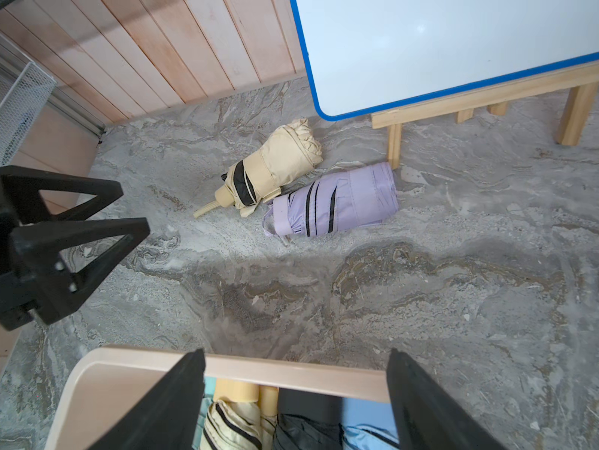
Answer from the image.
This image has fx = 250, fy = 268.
The spot at (25, 61) sits 480 millimeters from the camera.
Weighing the spot at (169, 126) against the spot at (590, 130) for camera distance, the nearer is the spot at (590, 130).
The z-distance from the camera to the spot at (576, 285) is 237 millimeters.
A string stretched from the spot at (590, 130) to the spot at (426, 367) would measure 301 millimeters.
